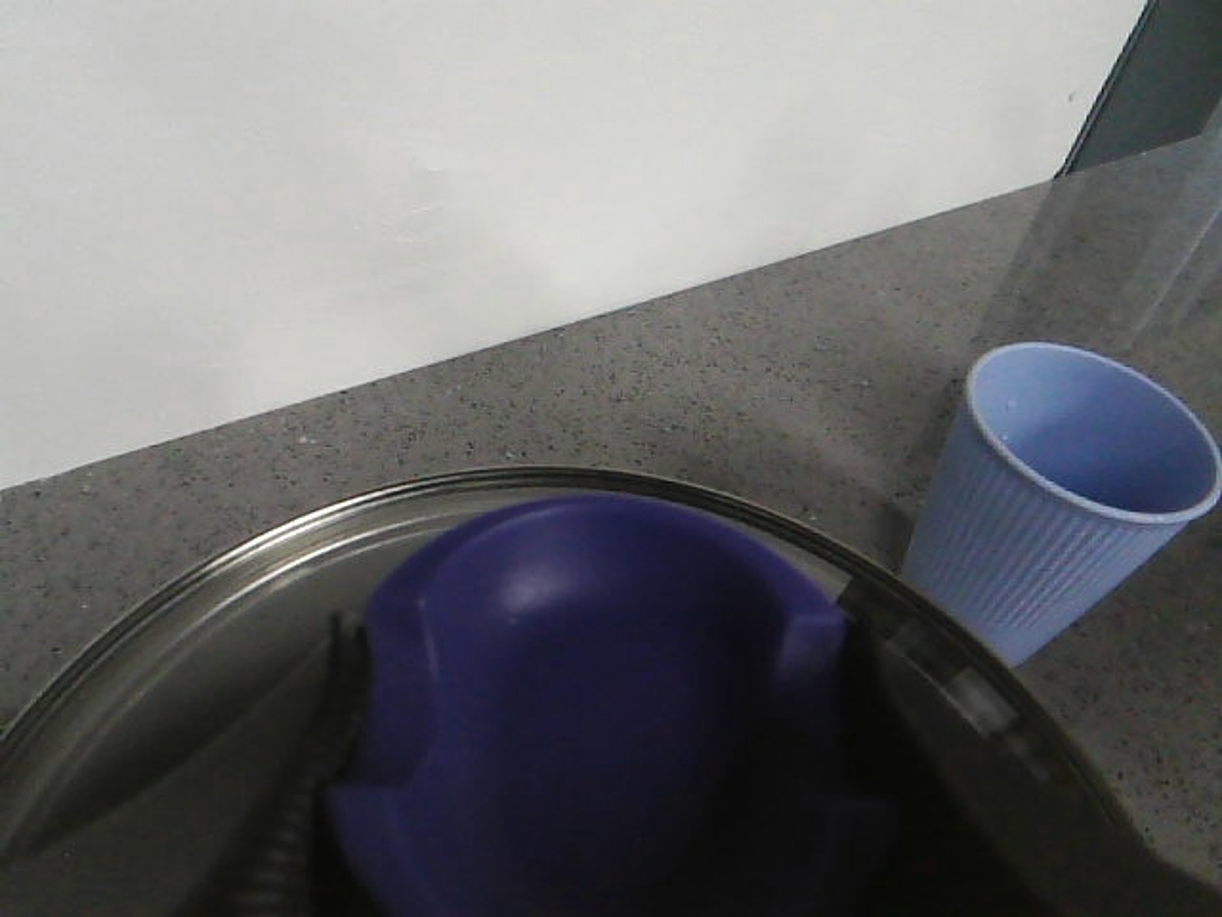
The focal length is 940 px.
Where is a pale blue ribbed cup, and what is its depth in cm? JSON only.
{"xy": [1075, 467], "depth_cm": 34.0}
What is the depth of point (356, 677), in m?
0.10
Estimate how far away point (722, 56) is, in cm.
41.6
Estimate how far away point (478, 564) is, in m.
0.12
